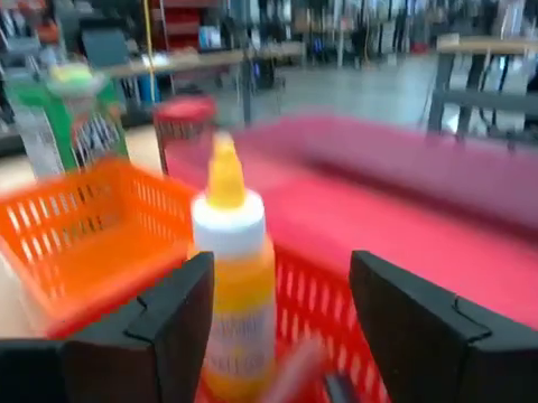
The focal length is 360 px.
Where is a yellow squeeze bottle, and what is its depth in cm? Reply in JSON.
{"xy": [228, 208], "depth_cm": 12.5}
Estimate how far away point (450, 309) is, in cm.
6.8
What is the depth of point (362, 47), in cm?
559.2
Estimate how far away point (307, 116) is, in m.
0.375
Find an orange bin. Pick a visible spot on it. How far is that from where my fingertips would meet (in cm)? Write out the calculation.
Where the fingertips would meet: at (281, 265), depth ~ 10.9 cm
Orange bin: at (91, 230), depth ~ 29.3 cm
Ahead = object depth - fingertip depth = 29.3 - 10.9 = 18.4 cm
Right of the fingertips ~ -13.6 cm
Down from the fingertips ~ 0.3 cm
Total distance = sqrt(ahead**2 + right**2 + down**2) = sqrt(18.4**2 + (-13.6)**2 + 0.3**2) = 22.9 cm
